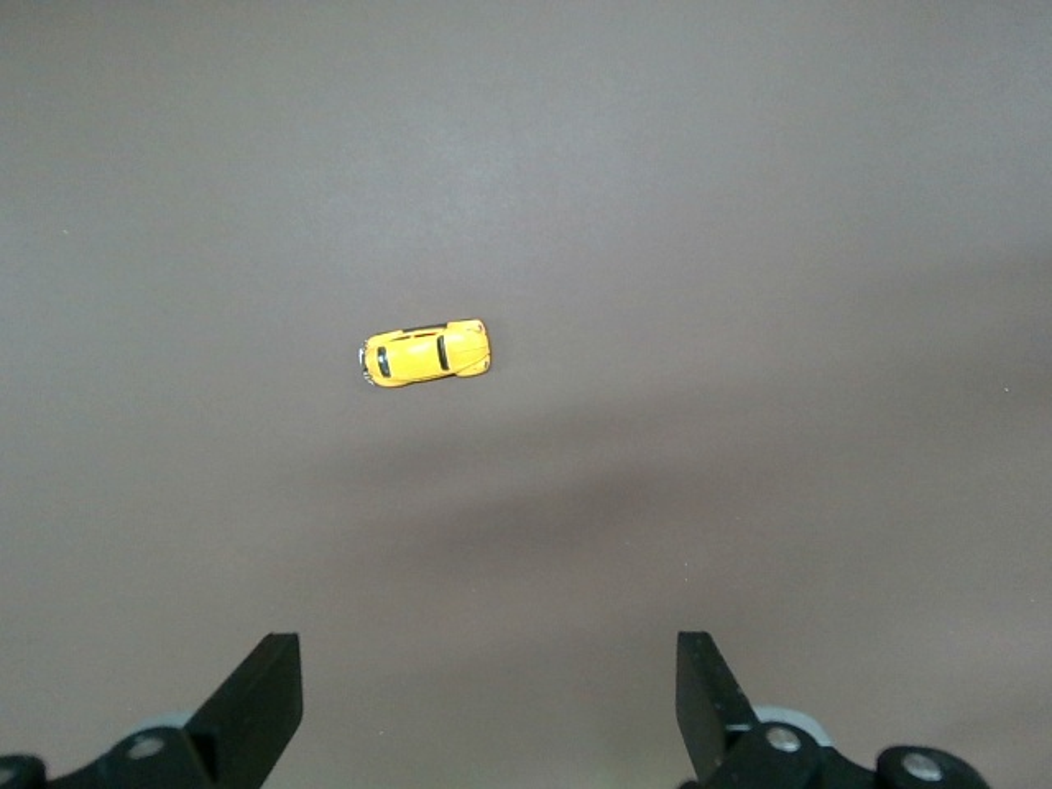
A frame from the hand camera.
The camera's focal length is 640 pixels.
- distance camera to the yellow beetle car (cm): 52.5
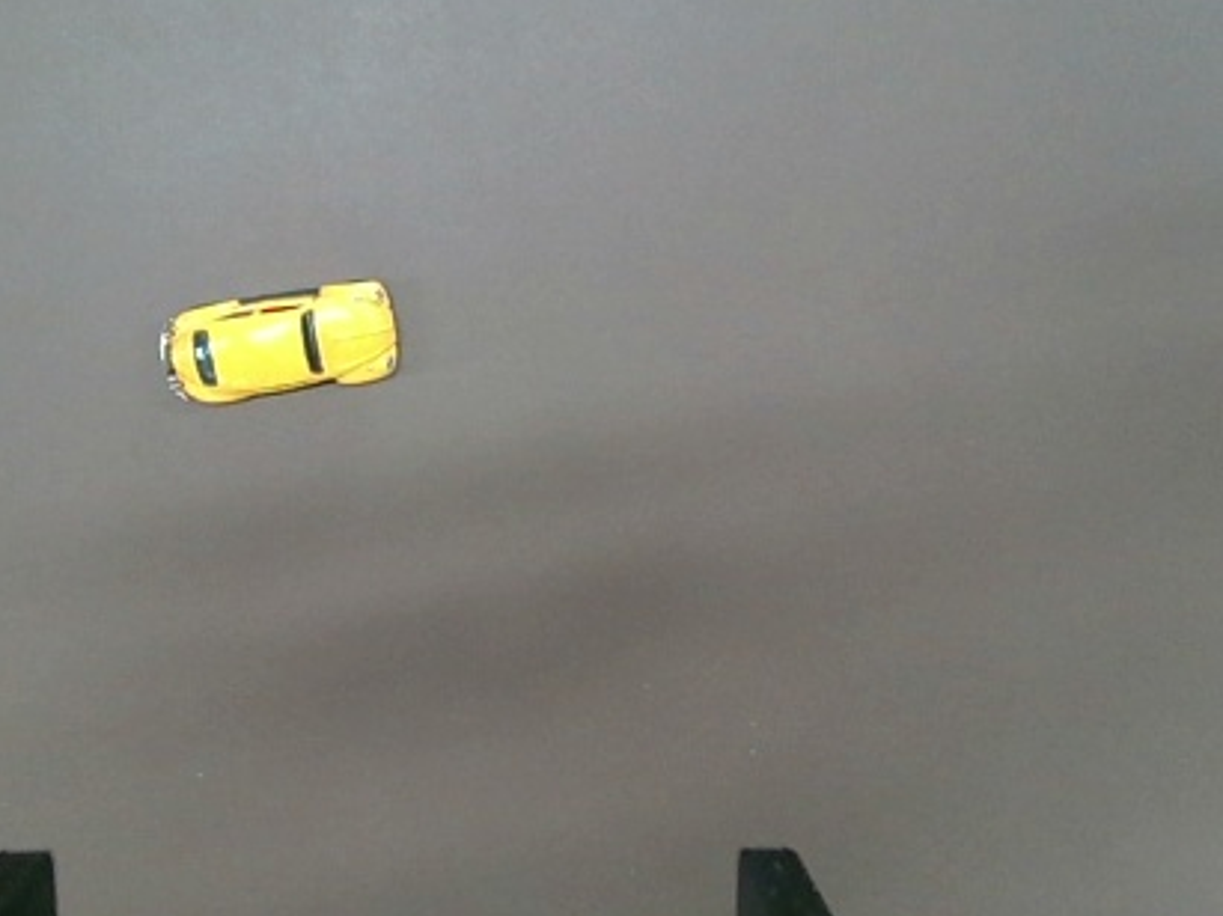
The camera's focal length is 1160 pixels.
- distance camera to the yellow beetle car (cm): 52.4
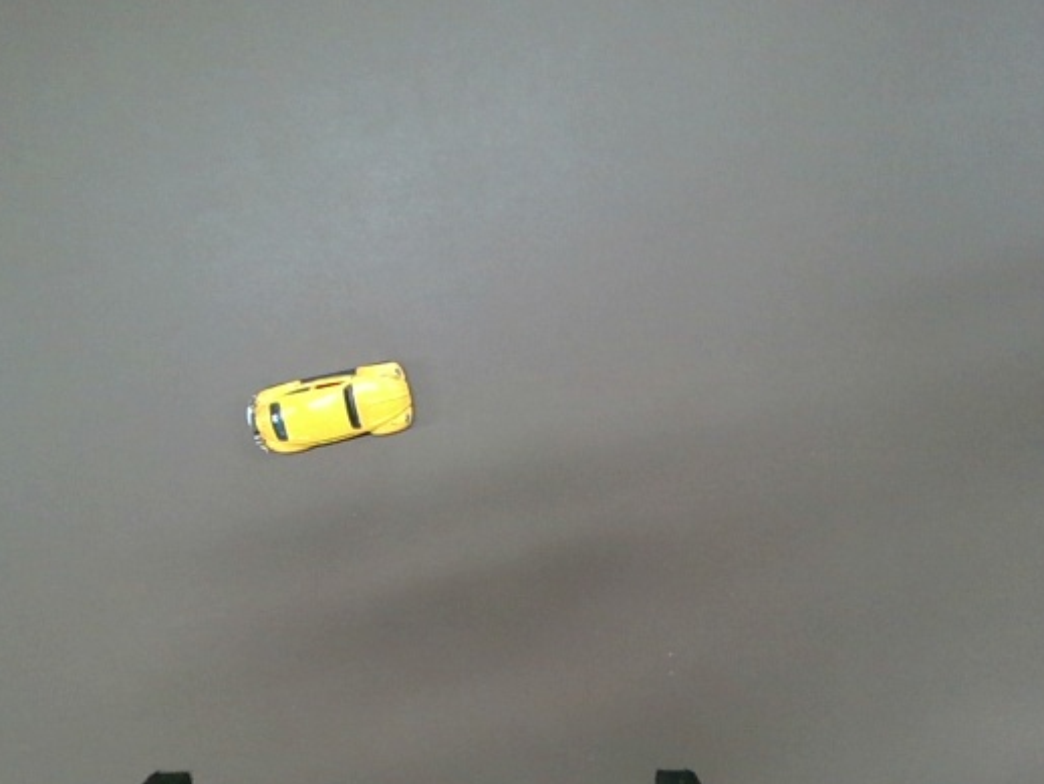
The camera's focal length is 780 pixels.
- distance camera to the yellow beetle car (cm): 51.1
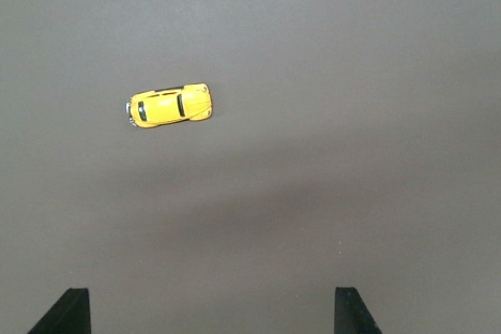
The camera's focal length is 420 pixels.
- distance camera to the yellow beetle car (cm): 52.7
